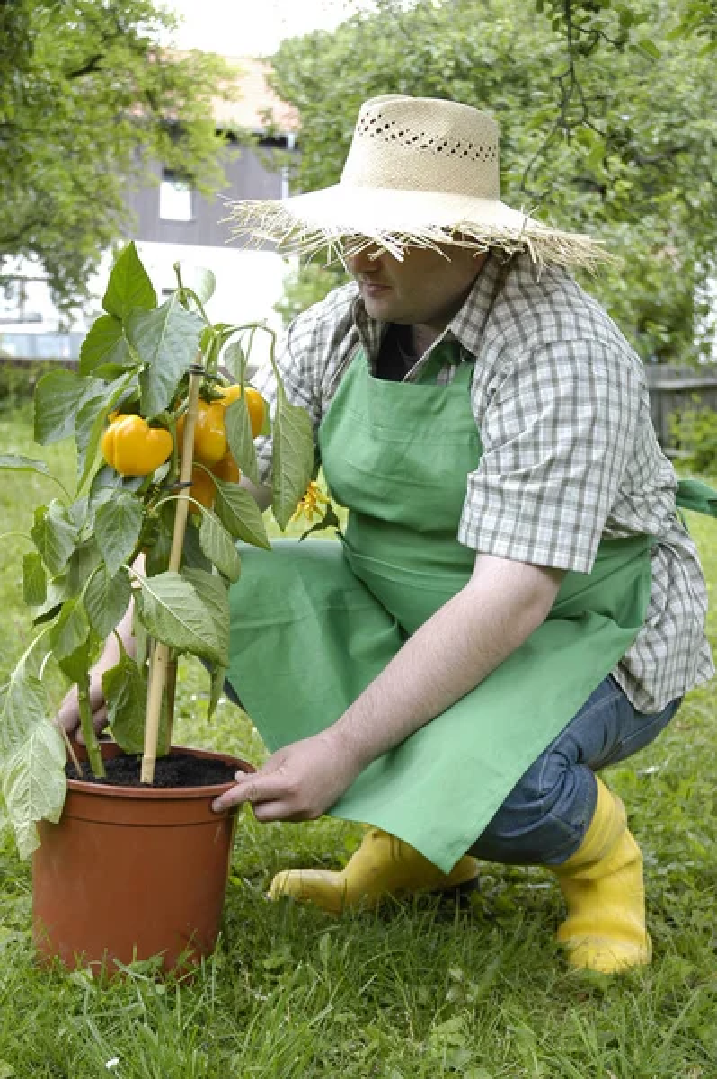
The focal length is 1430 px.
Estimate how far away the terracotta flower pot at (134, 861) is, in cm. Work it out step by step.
Endpoints: (31, 873), (228, 873)
True size ≈ 25.1 cm
Size in pixels = 228 - 31 = 197 px
Distance from the camera = focal length * true size / size in pixels = 1430 * 25.1 / 197 = 182.2 cm
